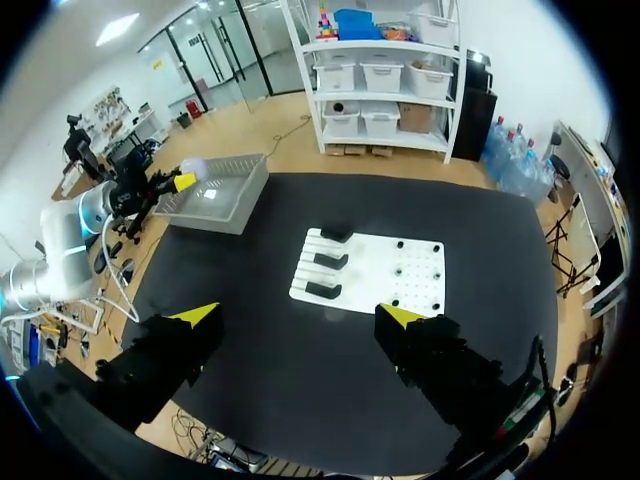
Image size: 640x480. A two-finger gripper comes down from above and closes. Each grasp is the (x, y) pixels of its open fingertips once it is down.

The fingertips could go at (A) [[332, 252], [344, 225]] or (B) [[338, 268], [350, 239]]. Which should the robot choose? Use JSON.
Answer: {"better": "A", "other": "finger_hits_object"}

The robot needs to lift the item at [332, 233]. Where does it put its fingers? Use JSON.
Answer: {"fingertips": [[316, 236], [358, 238]]}

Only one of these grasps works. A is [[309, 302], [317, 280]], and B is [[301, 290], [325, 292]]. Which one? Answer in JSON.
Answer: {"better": "A", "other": "finger_hits_object"}

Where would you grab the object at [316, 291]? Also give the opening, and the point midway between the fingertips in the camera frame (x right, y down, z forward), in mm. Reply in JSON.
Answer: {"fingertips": [[322, 304], [327, 283]], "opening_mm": 42, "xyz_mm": [32, 110, 376]}

